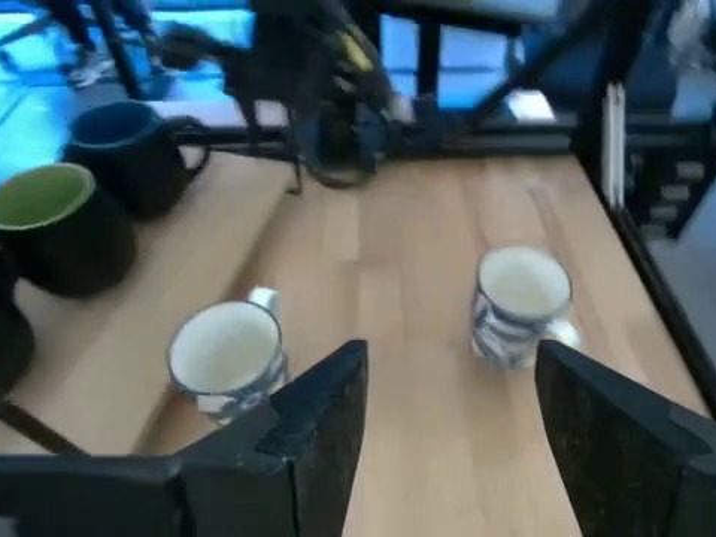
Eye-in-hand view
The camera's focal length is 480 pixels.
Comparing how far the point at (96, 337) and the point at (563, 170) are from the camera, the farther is the point at (563, 170).
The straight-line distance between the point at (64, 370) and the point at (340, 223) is 33.8 cm.
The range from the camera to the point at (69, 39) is 278.4 cm.
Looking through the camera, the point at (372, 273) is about 57.6 cm away.
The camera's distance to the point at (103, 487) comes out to 3.7 cm.
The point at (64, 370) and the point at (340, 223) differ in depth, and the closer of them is the point at (64, 370).
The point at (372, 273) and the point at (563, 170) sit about 34.9 cm from each other.
